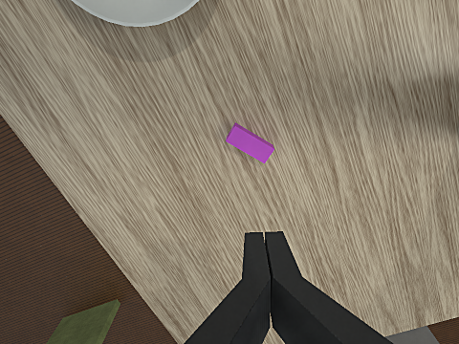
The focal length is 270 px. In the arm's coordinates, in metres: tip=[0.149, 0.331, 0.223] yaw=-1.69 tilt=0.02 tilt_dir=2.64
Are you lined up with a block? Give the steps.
Block: pixel (250, 142)
Where the gripper would land: (244, 121)
Error right in the image ~ 0.006 m
Error up in the image ~ -0.023 m
Image right, in the arm's axes = (cos(yaw), sin(yaw)) = (cos(-1.69), sin(-1.69)) = (-0.119, -0.993)
Image up, in the arm's axes = (-sin(yaw), cos(yaw)) = (0.993, -0.119)
Move = error right * image right + error up * image up = 0.006 * (-0.119, -0.993) + (-0.023) * (0.993, -0.119) = (-0.024, -0.003) m
Goal = tip + move = (0.149, 0.331) + (-0.024, -0.003) = (0.125, 0.328) m
Length of the move = sqrt((-0.024)**2 + (-0.003)**2) = 0.024 m
Lined up (within 0.02 m)? 0.024 >= 0.02, so no
